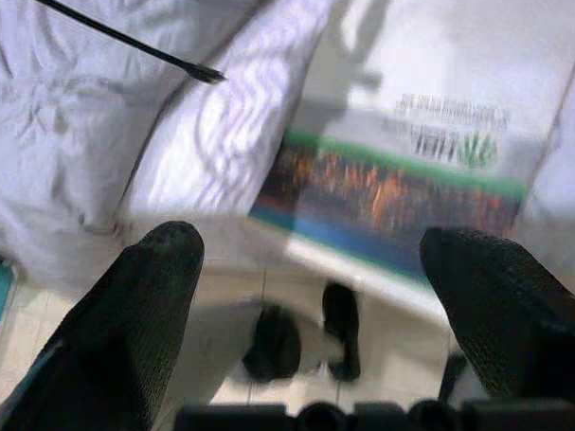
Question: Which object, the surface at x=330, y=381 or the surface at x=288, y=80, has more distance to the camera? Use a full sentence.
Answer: Looking at the surface at x=330, y=381 and the surface at x=288, y=80, the one further back is the surface at x=330, y=381.

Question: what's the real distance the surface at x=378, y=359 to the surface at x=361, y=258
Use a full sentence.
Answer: Measured point to point, the surface at x=378, y=359 and the surface at x=361, y=258 are 471 mm apart.

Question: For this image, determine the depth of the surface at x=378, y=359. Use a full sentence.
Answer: Seen from the camera, the surface at x=378, y=359 lies at a depth of 704 mm.

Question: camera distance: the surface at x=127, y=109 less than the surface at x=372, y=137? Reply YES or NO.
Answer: NO.

